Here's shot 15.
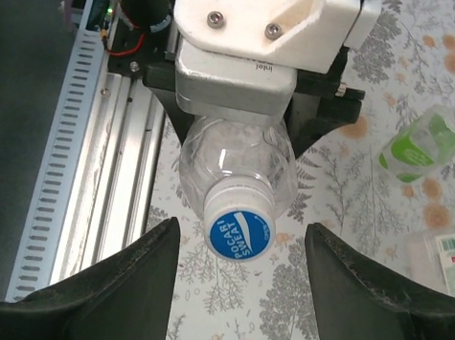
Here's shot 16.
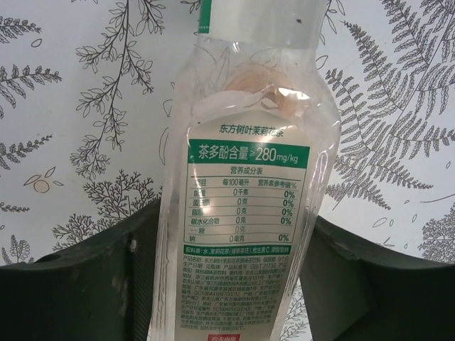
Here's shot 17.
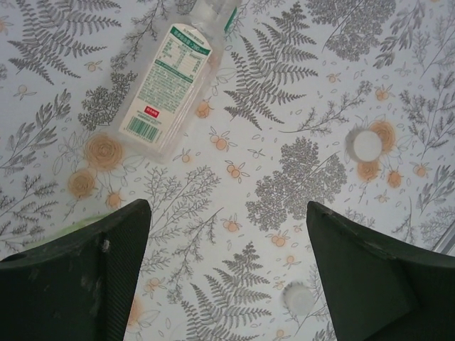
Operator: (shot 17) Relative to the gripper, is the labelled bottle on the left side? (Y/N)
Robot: Y
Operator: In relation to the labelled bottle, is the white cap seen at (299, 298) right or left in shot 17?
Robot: Right
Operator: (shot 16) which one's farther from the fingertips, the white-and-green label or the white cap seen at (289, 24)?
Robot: The white cap
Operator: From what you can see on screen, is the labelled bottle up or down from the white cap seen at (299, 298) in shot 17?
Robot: Up
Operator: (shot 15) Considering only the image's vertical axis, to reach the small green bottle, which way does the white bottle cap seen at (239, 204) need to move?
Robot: Up
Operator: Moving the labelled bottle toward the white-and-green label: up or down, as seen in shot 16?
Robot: Down
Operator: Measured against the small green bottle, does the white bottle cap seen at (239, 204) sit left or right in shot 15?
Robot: Left
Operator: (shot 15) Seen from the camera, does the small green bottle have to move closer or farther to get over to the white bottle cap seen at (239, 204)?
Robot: Closer
